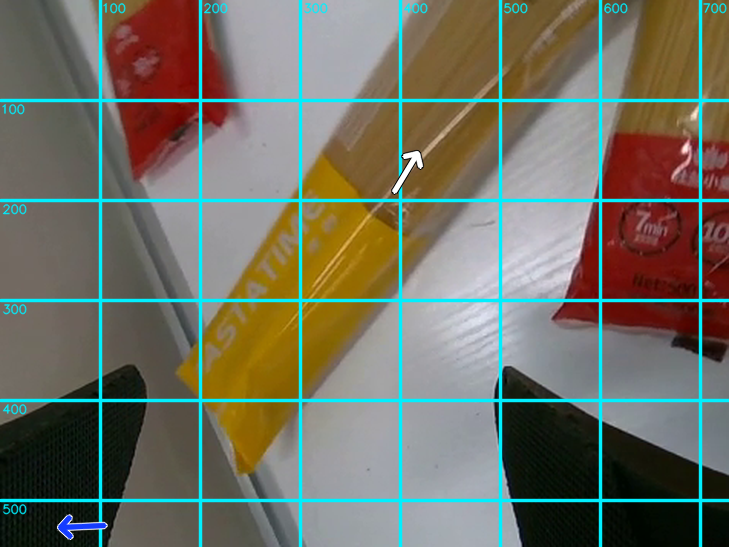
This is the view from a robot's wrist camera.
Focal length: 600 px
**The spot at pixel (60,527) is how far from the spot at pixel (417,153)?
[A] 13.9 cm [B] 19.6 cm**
[B] 19.6 cm

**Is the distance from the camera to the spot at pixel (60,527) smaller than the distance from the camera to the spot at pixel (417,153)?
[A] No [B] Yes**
[B] Yes

